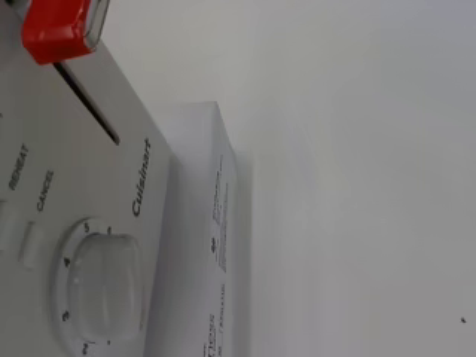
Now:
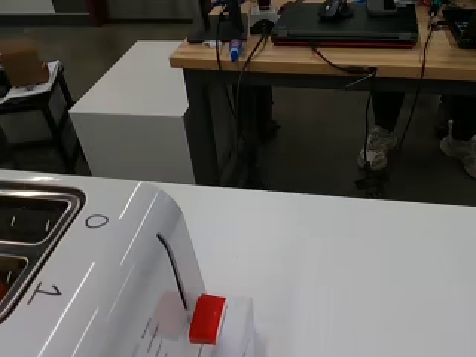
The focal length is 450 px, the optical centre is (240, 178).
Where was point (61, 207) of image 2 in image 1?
out of view
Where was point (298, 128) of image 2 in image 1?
out of view
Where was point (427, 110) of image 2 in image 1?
out of view
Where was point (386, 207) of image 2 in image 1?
out of view
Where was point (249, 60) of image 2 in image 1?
out of view
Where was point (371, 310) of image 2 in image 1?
[376, 89]
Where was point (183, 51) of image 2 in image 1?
out of view
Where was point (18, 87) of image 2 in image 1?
out of view
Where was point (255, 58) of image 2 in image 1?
out of view
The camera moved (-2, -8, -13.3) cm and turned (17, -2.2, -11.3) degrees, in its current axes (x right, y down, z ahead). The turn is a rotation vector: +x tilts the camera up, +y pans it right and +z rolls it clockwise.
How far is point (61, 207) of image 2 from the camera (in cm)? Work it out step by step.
Same point in image 1: out of view, so can't triangulate
Depth ~ 28.5 cm
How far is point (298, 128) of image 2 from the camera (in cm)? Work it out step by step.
Same point in image 1: out of view, so can't triangulate
Depth ~ 227.2 cm
